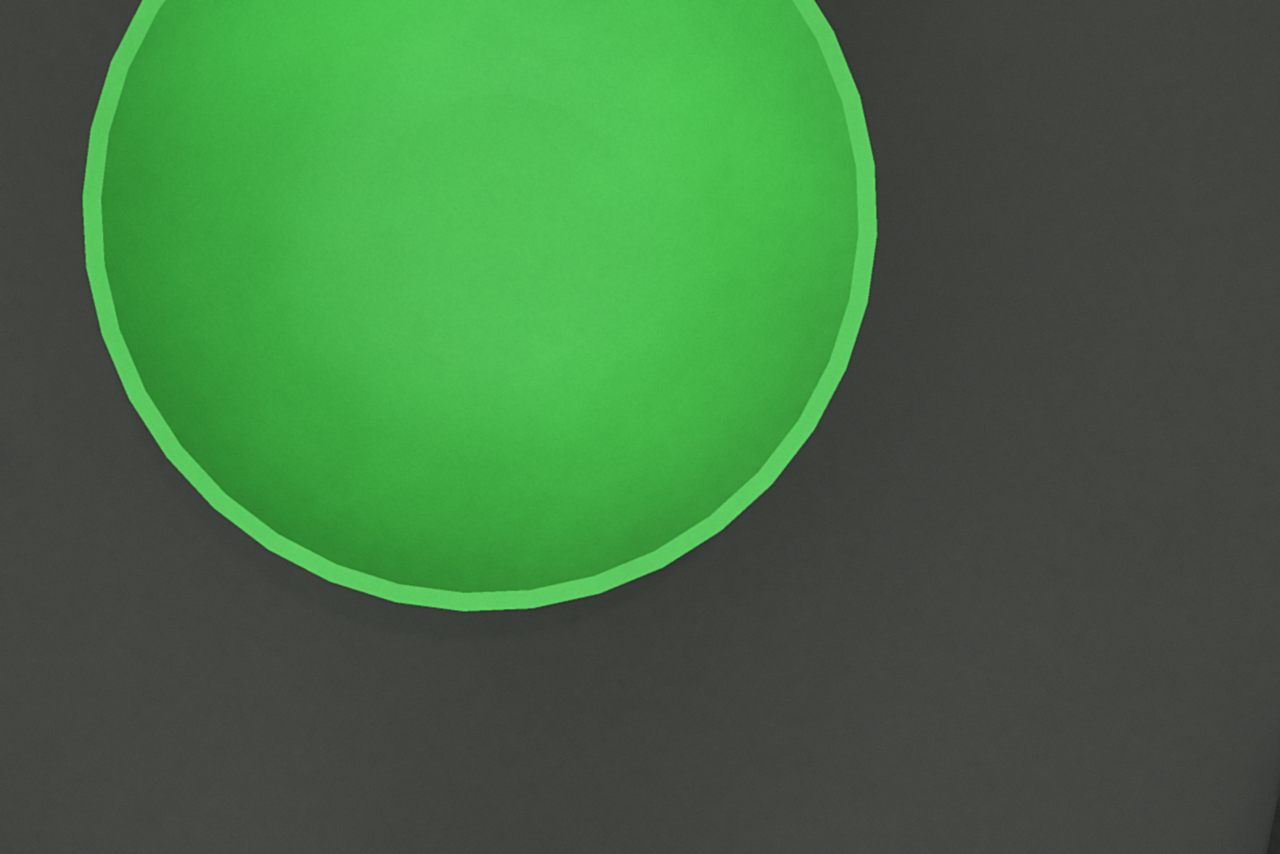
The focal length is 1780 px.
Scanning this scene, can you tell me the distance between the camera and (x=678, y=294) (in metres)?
0.336

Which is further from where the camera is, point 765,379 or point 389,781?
point 389,781

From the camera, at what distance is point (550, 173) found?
1.104 ft

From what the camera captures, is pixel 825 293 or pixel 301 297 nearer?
pixel 825 293

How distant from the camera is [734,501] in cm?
29.7

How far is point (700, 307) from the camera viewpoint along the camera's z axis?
0.332 m

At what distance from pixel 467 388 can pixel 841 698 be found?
0.307ft

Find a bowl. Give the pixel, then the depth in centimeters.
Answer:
(480, 274), 33.7 centimeters

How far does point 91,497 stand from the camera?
343 millimetres

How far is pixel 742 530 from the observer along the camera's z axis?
13.52 inches

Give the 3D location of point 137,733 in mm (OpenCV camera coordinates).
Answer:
(-97, 59, 345)

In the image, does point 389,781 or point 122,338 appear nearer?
point 122,338

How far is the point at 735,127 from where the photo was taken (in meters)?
0.324

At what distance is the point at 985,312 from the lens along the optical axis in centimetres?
34.2

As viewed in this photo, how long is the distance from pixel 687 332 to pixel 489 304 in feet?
0.125

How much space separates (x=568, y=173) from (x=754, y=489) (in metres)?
0.078

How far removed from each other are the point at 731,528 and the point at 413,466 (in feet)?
0.205

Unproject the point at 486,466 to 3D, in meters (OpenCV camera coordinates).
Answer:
(-0.028, 0.007, 0.331)
